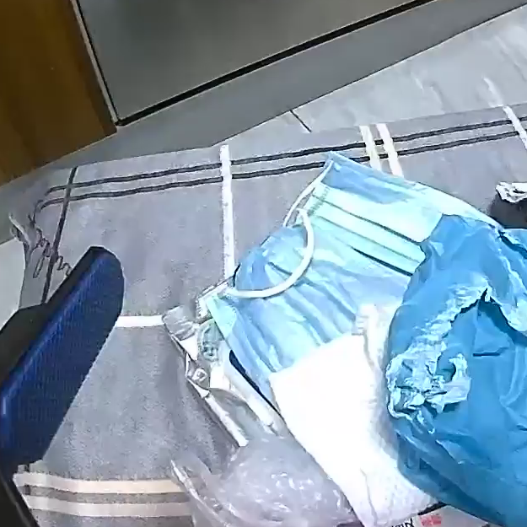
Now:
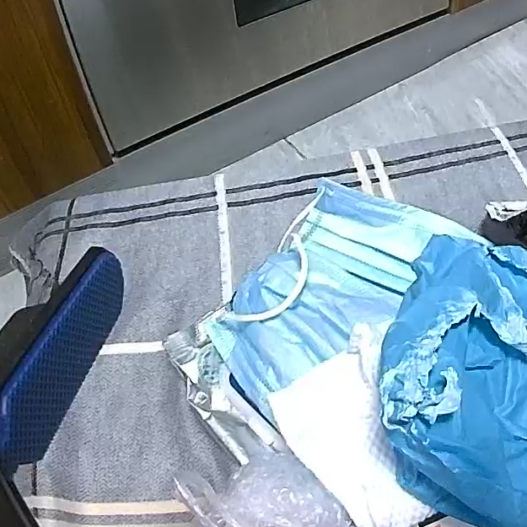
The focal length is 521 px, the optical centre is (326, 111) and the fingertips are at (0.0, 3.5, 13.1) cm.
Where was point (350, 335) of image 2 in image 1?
[355, 315]
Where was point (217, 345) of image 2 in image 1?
[218, 321]
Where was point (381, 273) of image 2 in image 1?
[389, 252]
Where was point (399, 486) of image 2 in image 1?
[400, 473]
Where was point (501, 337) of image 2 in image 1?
[510, 323]
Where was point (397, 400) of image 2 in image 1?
[405, 387]
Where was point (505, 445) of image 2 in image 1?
[510, 435]
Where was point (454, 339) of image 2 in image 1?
[463, 324]
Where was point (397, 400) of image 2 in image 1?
[405, 388]
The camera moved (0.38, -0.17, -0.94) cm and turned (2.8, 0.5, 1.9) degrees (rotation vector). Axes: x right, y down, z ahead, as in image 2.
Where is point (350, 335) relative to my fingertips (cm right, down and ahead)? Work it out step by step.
Same point in image 1: (355, 315)
Lens distortion: too large to triangulate
Estimated depth ~ 24.8 cm
Right of the camera ~ 1.2 cm
Down from the camera ~ 11.4 cm
Offset = (right, down, depth) - fingertips = (1.2, 11.4, 24.8) - (0.0, 3.5, 13.1) = (1.2, 7.9, 11.7) cm
Between the fingers? no
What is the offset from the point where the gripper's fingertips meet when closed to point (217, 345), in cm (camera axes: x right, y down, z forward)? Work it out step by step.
Same point in image 1: (218, 321)
Lens distortion: too large to triangulate
Estimated depth ~ 28.1 cm
Right of the camera ~ -6.4 cm
Down from the camera ~ 13.8 cm
Offset = (right, down, depth) - fingertips = (-6.4, 13.8, 28.1) - (0.0, 3.5, 13.1) = (-6.4, 10.3, 15.0) cm
Between the fingers? no
